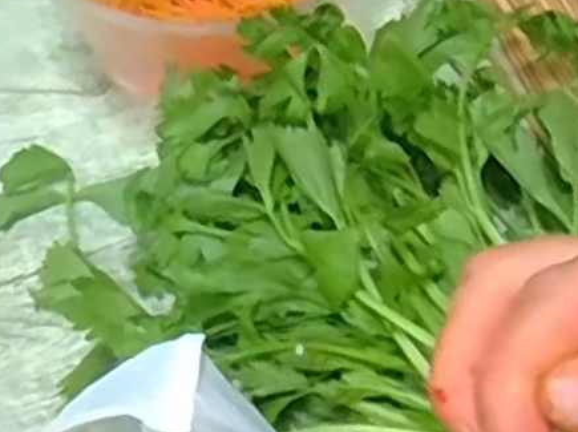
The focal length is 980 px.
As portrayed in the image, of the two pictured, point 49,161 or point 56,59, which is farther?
point 56,59

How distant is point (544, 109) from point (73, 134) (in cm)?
22.7

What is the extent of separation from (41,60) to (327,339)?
23.6 cm

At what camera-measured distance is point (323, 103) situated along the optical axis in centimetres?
40.8

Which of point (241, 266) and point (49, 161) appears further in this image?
point (49, 161)

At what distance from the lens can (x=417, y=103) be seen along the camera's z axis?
423mm

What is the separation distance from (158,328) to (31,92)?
188mm

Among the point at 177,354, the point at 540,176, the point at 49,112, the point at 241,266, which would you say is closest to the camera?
the point at 177,354

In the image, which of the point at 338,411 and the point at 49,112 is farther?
the point at 49,112

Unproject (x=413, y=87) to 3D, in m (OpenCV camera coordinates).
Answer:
(0.053, -0.055, 0.418)

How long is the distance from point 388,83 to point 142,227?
0.422 ft

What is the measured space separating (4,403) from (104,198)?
4.34 inches

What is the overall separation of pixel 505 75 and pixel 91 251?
9.22 inches

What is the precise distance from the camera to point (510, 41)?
520 mm

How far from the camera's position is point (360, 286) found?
0.382m

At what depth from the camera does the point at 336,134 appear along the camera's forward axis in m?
0.443

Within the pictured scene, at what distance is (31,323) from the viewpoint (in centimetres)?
42.6

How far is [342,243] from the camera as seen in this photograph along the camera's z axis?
383mm

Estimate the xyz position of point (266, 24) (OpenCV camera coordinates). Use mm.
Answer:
(-9, -79, 398)

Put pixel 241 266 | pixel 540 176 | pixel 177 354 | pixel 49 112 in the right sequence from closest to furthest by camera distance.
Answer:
1. pixel 177 354
2. pixel 241 266
3. pixel 540 176
4. pixel 49 112

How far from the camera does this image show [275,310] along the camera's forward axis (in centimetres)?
39.5

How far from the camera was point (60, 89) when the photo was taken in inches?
19.90

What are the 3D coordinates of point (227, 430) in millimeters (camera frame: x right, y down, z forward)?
(-21, 71, 328)
